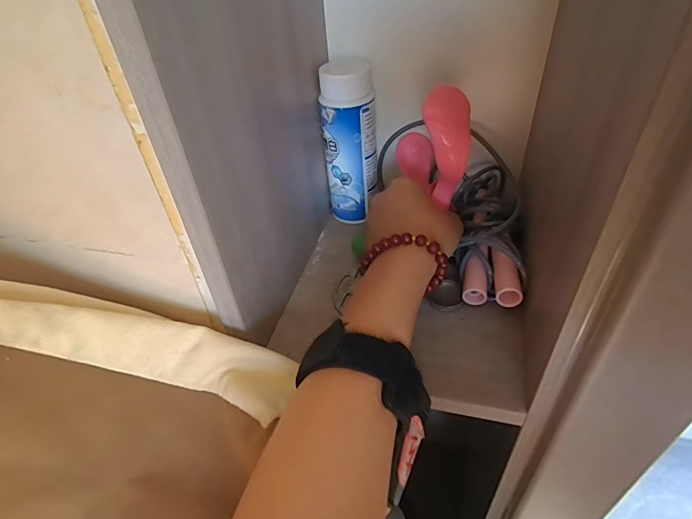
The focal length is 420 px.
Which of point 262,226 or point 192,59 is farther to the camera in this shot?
point 262,226

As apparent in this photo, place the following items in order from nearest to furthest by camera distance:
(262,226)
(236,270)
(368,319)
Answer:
(368,319) → (236,270) → (262,226)

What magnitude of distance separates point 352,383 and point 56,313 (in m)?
0.199

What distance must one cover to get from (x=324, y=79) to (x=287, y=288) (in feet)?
0.581

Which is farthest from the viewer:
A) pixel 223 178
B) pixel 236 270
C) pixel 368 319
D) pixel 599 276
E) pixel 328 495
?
pixel 236 270

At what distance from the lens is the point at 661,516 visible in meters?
1.212

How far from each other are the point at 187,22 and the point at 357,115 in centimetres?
18.2

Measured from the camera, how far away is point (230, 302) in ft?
0.879

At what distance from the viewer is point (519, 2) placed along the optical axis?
32.1 centimetres

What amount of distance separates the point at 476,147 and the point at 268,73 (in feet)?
0.699

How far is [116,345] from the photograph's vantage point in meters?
0.268

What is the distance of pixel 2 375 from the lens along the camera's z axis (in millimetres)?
244

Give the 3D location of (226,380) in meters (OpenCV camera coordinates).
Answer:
(-0.078, 0.079, 0.271)

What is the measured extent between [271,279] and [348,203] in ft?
0.435

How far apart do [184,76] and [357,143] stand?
19.6cm

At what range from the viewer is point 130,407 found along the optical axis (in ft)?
0.885

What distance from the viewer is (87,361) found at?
26.6cm

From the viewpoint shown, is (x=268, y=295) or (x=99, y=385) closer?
(x=99, y=385)

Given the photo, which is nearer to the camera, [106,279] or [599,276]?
[599,276]

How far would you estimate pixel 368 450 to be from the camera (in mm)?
172

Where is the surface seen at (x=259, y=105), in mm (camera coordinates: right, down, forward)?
(-57, -101, 272)

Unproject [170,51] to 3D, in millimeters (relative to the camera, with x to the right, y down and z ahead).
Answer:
(-77, -91, 183)

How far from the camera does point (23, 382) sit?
0.248 meters
